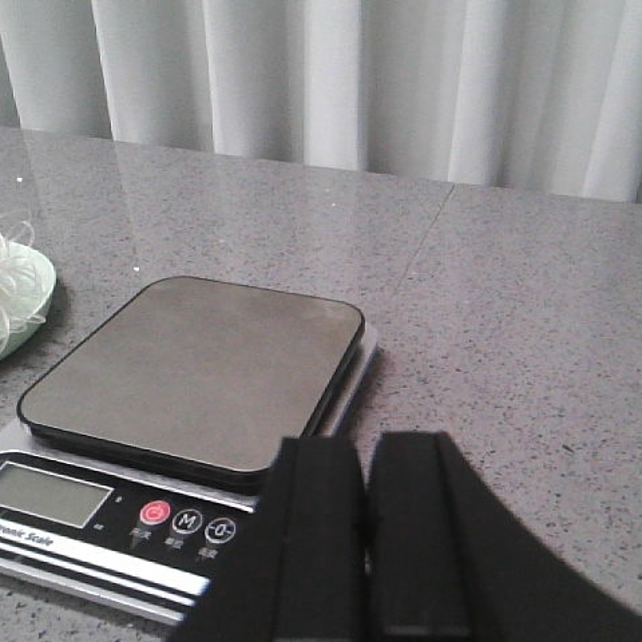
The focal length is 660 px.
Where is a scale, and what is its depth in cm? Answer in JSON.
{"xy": [109, 495], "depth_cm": 27.5}
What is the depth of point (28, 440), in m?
0.301
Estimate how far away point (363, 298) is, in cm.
46.3
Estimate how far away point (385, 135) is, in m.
0.690
